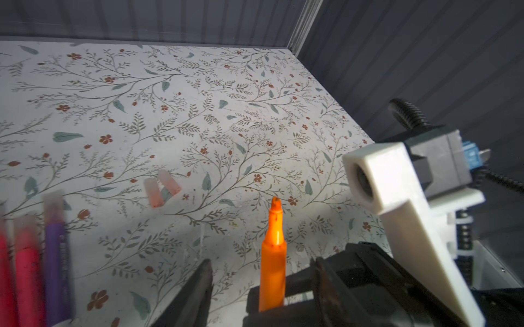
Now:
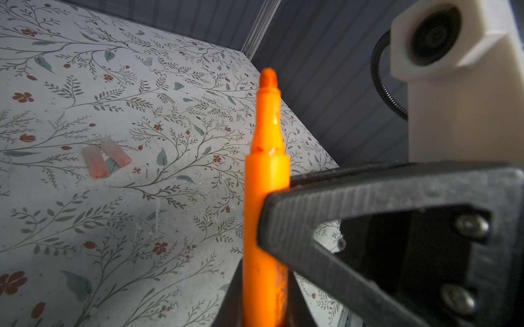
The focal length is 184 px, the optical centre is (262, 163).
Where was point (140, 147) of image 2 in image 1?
[188, 173]
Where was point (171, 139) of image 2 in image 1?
[215, 161]
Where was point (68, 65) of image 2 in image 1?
[135, 103]
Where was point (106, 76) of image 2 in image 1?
[162, 107]
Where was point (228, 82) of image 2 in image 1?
[271, 89]
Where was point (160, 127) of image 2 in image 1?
[205, 151]
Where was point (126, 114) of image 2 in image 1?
[178, 142]
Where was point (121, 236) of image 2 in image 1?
[172, 261]
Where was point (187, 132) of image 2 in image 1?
[229, 152]
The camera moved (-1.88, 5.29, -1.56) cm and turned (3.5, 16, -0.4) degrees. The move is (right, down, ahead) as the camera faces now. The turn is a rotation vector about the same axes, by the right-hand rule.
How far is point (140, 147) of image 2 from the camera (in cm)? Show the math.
Match in image 1: (188, 173)
Lens distortion: small
Corrected for the turn = (188, 173) rotated by (-3.5, -16, 0.4) degrees = (118, 186)
Shift in y = 186 - 147 = 39 px
Pixels from centre = 186 - 163 = 23 px
Depth = (focal length * move down - pixels from centre * move ahead) / shift = (184 * 5.29 - 23 * (-1.56)) / 39 = (973.36 - (-35.88)) / 39 = 1009.24 / 39 = 25.9 cm
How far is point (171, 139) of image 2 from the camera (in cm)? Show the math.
Match in image 1: (215, 161)
Lens distortion: small
Corrected for the turn = (215, 161) rotated by (-3.5, -16, 0.4) degrees = (154, 172)
Shift in y = 172 - 139 = 33 px
Pixels from centre = 172 - 163 = 9 px
Depth = (focal length * move down - pixels from centre * move ahead) / shift = (184 * 5.29 - 9 * (-1.56)) / 33 = (973.36 - (-14.04)) / 33 = 987.4 / 33 = 29.9 cm
